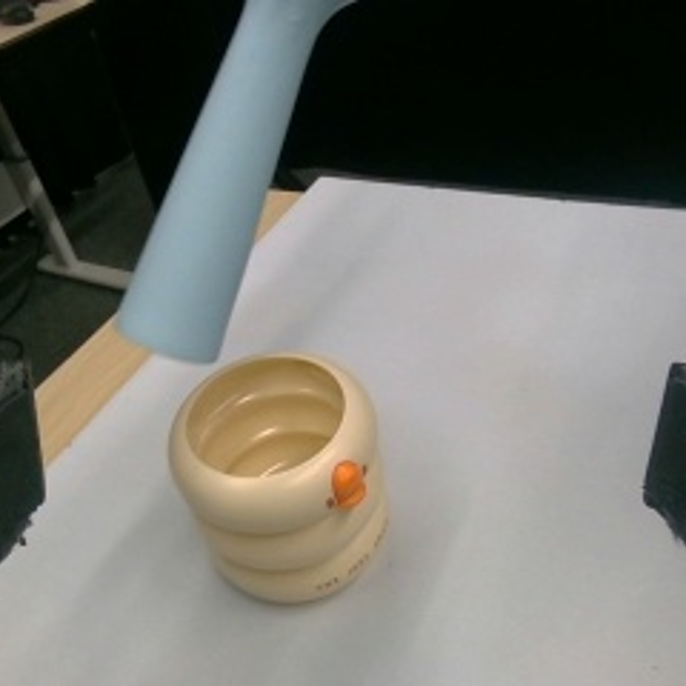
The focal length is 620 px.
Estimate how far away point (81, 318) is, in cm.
178.9
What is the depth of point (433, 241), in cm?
55.4
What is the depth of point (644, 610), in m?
0.292
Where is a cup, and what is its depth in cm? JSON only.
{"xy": [272, 430], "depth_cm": 35.1}
